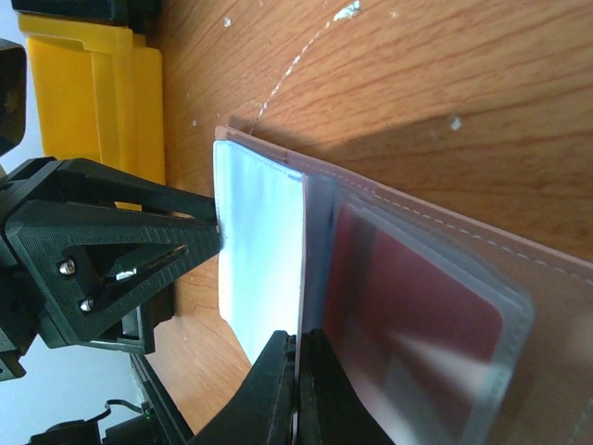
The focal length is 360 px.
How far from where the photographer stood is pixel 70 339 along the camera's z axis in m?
0.164

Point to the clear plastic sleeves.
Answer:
(427, 306)

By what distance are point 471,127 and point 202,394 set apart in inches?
11.34

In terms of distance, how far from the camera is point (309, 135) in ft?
0.399

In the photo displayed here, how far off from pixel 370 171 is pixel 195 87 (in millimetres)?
143

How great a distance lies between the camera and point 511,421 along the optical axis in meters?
0.069

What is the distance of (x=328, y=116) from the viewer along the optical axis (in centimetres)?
11.2

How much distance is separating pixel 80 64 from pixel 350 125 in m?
0.340

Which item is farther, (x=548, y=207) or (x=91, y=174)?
(x=91, y=174)

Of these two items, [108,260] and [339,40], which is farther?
[108,260]

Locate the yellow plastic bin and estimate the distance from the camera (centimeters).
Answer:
[102, 93], 22.1 centimeters

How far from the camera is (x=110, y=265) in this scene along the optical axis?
0.638ft

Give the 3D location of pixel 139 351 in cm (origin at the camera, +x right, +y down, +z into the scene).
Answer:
(-12.7, 10.7, 29.3)

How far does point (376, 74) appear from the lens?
9.4 centimetres

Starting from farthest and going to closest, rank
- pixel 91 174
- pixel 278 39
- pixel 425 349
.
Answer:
pixel 91 174 → pixel 278 39 → pixel 425 349

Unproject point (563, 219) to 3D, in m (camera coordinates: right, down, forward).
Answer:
(0.047, 0.000, 0.063)

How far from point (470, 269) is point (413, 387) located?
0.114ft

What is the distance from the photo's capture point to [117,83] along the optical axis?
0.717ft

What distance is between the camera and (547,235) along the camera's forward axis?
0.066 metres
